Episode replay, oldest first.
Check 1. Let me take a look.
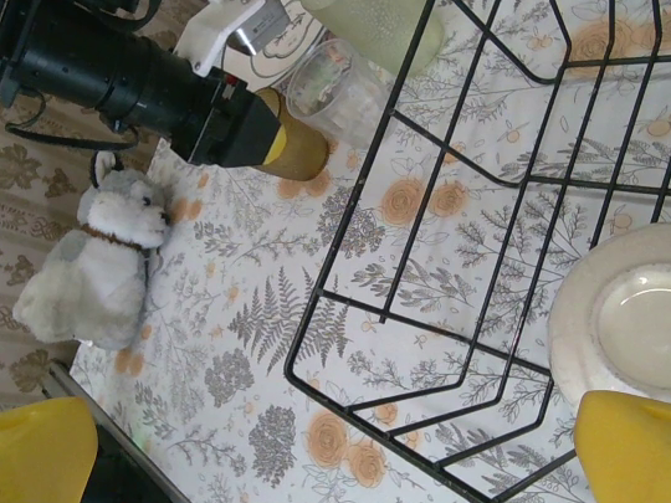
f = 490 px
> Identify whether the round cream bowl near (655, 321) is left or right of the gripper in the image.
right
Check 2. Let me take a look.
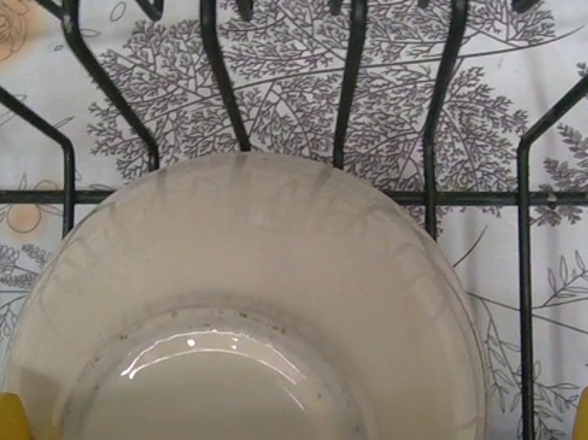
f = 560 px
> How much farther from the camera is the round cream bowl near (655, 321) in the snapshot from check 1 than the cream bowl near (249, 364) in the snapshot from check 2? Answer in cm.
8.8
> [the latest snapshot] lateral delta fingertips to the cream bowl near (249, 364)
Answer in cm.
0.9 to the left
